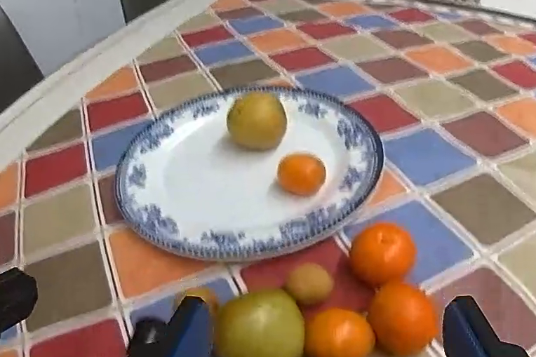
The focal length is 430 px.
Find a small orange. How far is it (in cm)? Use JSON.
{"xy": [302, 172], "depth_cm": 31.1}
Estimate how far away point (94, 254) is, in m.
0.280
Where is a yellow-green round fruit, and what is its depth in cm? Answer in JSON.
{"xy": [256, 121], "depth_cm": 33.7}
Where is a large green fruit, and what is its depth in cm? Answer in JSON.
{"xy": [259, 333], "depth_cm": 19.4}
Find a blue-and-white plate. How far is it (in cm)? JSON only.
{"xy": [153, 208], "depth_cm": 30.3}
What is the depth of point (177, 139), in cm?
37.7
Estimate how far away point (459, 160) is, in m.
0.363
